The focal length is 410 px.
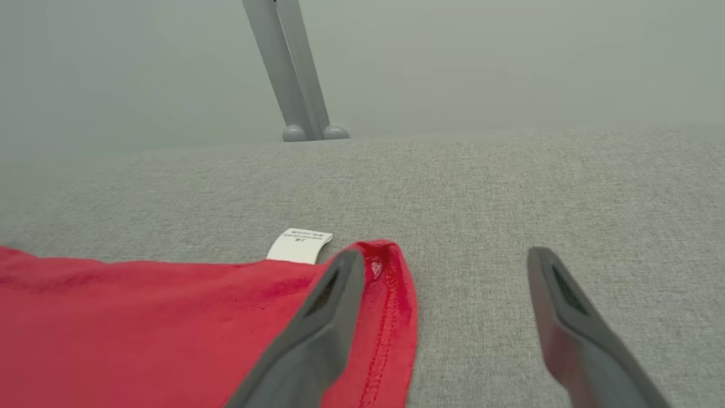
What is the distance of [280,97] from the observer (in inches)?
26.37

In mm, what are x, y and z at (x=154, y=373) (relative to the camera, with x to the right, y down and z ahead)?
(-88, 73, 187)

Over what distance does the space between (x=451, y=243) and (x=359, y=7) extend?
1.427 feet

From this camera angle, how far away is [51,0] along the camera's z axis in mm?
647

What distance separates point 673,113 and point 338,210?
556 millimetres

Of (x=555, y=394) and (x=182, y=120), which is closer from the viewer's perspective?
(x=555, y=394)

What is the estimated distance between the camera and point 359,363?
170 mm

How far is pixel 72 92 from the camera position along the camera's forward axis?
2.419 ft

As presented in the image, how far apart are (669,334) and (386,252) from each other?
0.13 meters

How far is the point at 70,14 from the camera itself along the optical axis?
65.6 cm

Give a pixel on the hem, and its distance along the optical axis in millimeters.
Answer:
[380,363], 167 millimeters

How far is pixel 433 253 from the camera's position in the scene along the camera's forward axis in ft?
0.72

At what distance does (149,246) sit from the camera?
0.874ft

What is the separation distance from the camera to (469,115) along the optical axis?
0.61 metres

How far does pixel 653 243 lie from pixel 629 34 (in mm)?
430

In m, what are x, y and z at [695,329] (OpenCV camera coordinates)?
(0.143, 0.054, 0.154)

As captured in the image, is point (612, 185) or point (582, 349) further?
point (612, 185)
